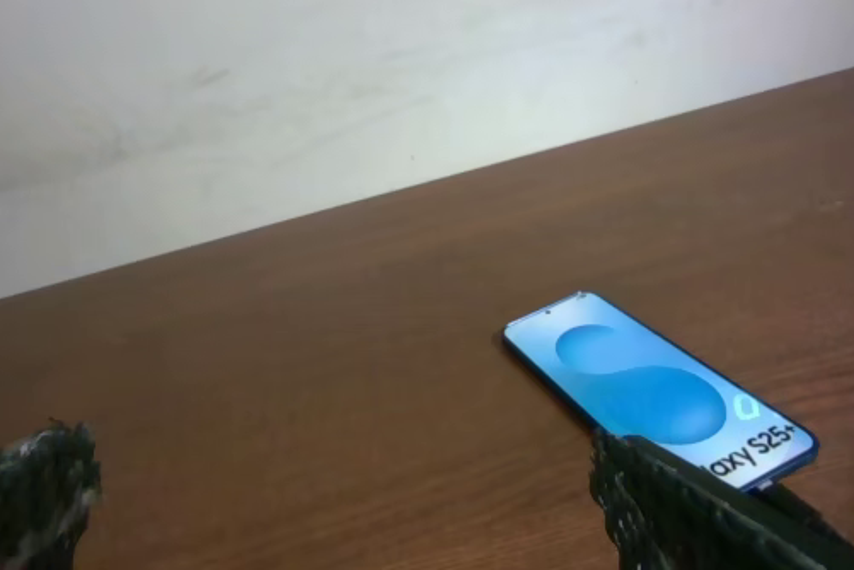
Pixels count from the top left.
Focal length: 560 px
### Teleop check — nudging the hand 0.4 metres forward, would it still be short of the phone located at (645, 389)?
No

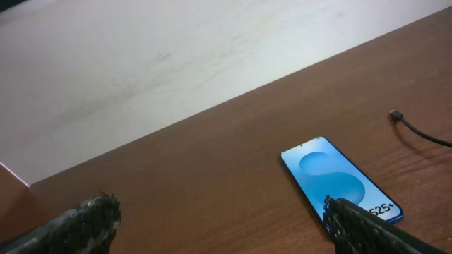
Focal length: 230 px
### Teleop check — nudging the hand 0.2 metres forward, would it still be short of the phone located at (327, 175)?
No

